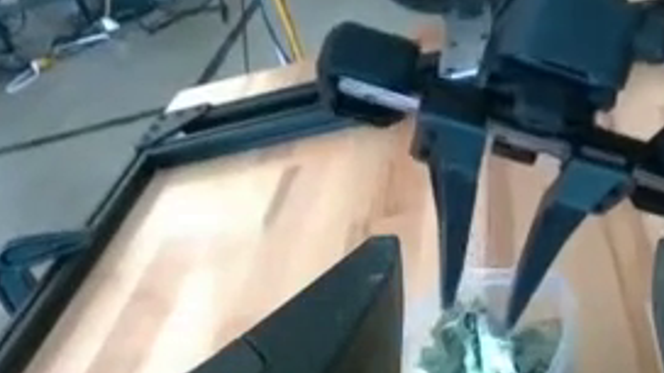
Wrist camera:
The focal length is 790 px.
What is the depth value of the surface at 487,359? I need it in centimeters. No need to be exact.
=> 34 cm
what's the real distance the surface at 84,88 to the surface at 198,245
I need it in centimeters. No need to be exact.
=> 339 cm
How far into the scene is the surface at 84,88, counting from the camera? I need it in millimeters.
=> 3812 mm
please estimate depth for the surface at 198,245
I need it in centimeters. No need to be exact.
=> 62 cm
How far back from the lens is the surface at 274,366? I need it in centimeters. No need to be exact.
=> 7 cm
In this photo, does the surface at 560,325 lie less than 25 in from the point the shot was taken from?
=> Yep
